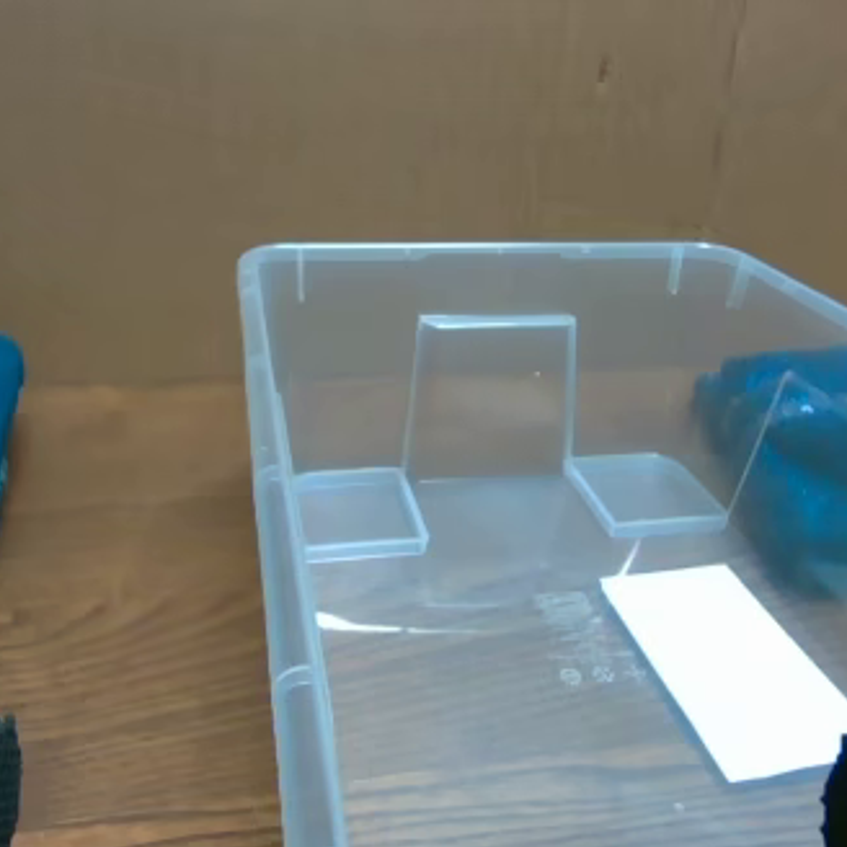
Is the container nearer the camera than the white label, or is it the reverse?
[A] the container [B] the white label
[B] the white label

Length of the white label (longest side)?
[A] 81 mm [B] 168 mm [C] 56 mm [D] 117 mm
[D] 117 mm

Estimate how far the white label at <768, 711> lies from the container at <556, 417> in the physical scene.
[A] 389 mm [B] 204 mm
[B] 204 mm

